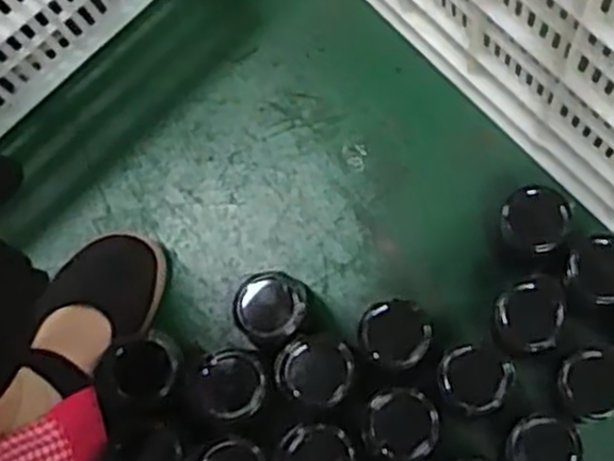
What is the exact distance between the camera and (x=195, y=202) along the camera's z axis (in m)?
0.82

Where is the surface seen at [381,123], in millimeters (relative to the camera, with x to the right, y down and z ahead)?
(74, -106, 799)

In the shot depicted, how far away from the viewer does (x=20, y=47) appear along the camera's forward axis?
0.80 metres

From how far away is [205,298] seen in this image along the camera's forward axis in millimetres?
791

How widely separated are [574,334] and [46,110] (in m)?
0.56

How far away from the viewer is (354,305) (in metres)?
0.76

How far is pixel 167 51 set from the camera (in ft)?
2.81

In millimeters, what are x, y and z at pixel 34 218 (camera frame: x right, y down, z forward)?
(-255, -13, 836)

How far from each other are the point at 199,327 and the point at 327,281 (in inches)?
4.85

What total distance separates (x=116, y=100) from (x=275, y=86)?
15.9 centimetres

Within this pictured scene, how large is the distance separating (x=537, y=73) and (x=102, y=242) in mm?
424

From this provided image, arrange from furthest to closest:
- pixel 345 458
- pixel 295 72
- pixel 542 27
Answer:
pixel 295 72 > pixel 345 458 > pixel 542 27

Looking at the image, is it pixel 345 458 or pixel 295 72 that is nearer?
pixel 345 458

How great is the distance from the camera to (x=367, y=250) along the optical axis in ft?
2.53

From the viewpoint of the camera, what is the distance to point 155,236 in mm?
814

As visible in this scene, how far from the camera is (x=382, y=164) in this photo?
79.0 centimetres

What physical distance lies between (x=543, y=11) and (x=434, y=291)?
27.2 cm

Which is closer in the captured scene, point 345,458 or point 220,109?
point 345,458

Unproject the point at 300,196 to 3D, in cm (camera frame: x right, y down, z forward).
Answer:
(-0.5, -3.3, 80.2)

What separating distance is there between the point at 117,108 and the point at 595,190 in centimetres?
47.9

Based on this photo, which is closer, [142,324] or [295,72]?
[142,324]

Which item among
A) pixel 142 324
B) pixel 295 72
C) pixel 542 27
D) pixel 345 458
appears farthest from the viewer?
pixel 295 72

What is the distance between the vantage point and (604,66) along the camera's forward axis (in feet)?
1.82
